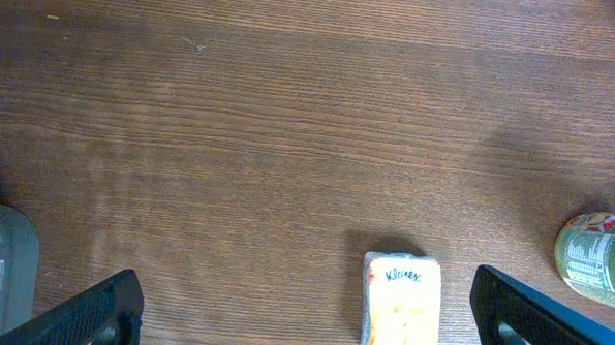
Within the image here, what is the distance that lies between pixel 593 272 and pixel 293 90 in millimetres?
252

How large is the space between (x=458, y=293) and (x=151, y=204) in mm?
253

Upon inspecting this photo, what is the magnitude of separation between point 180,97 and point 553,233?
1.056ft

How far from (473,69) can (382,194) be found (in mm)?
131

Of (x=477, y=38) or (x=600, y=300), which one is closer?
(x=600, y=300)

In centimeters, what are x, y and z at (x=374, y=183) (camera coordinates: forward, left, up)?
(26.9, -5.4, -0.9)

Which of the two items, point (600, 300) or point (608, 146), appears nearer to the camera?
point (600, 300)

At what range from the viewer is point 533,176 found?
0.886 feet

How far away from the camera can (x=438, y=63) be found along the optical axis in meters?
0.278

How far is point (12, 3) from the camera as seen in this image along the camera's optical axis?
28.1cm

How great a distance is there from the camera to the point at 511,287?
80 mm

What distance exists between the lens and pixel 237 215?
0.267 meters

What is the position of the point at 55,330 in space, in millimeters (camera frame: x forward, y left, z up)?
(64, 48, -30)

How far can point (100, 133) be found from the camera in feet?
0.893

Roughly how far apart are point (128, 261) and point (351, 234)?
177 mm

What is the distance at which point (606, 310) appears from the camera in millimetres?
262

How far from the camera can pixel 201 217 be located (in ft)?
0.876

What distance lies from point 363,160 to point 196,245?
0.148m

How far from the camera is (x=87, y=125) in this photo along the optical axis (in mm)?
273

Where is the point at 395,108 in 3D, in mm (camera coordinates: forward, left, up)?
(275, -72, 52)

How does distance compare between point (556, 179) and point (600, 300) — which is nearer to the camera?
point (600, 300)
